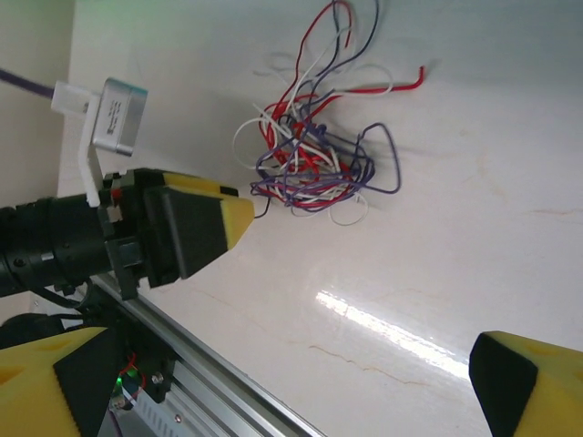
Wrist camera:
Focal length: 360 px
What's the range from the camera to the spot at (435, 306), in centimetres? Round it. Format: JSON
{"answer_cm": 24}
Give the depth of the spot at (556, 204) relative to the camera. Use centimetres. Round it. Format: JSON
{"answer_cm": 20}
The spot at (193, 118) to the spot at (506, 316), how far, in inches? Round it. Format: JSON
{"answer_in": 13}
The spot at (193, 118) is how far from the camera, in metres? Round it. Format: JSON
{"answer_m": 0.37}
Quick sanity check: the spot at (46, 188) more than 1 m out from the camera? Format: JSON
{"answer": false}
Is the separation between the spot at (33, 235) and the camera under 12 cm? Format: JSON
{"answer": false}
